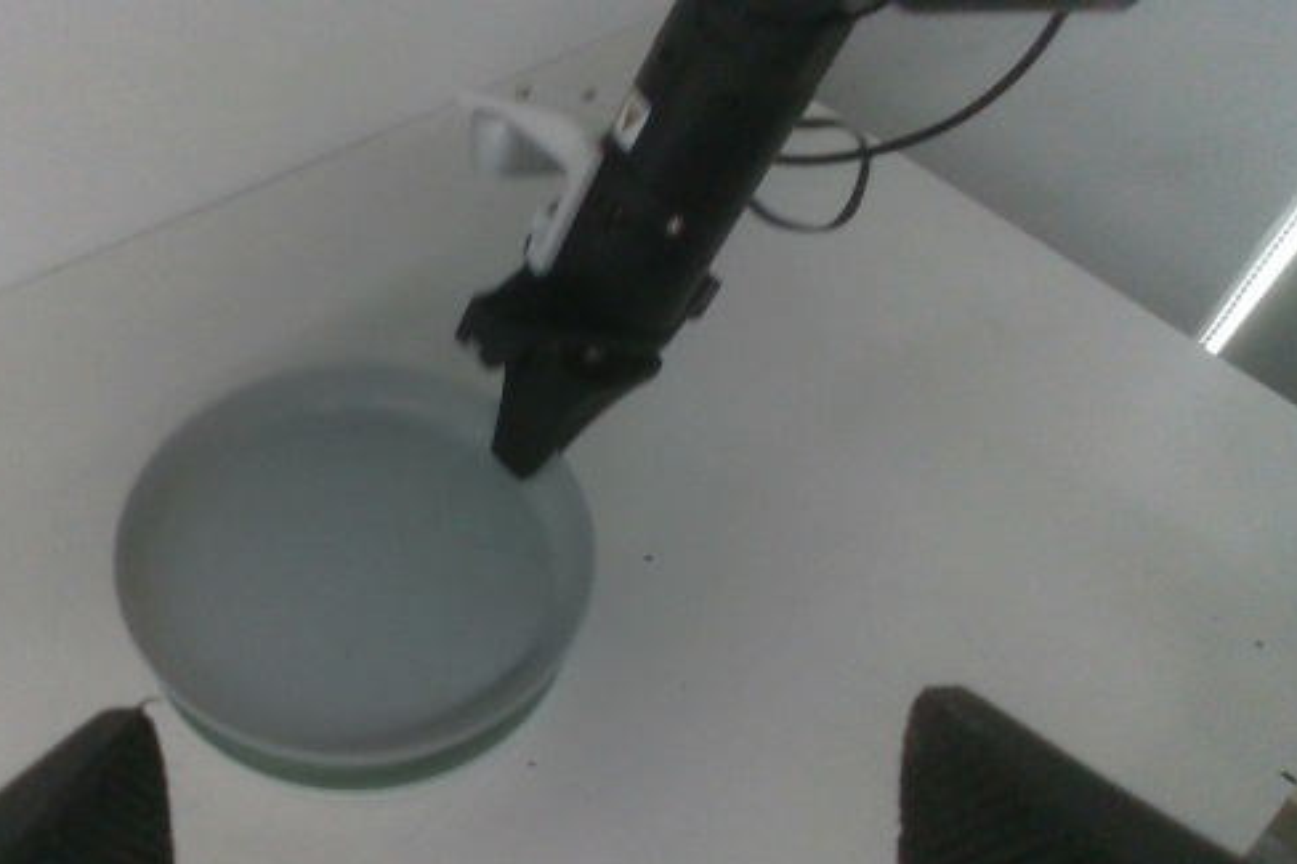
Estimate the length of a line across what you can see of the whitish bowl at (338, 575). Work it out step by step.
Physical size ≈ 19.7 cm
Edge pixels: (199, 413), (511, 725)
Size in pixels = √((511 − 199)² + (725 − 413)²) = 441 px
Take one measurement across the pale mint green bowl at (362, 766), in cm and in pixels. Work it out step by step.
Physical size ≈ 19.7 cm
Edge pixels: (198, 415), (510, 727)
Size in pixels = √((510 − 198)² + (727 − 415)²) = 441 px
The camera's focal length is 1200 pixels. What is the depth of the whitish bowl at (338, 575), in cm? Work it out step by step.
Distance from the camera = focal length × physical size ÷ size in pixels = 1200 × 19.7 ÷ 441 = 53.6 cm
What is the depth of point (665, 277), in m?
0.437
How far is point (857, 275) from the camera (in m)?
0.725
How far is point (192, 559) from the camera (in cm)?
51.2
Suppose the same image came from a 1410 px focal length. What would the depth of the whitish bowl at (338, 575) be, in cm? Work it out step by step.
Distance from the camera = focal length × physical size ÷ size in pixels = 1410 × 19.7 ÷ 441 = 63.0 cm
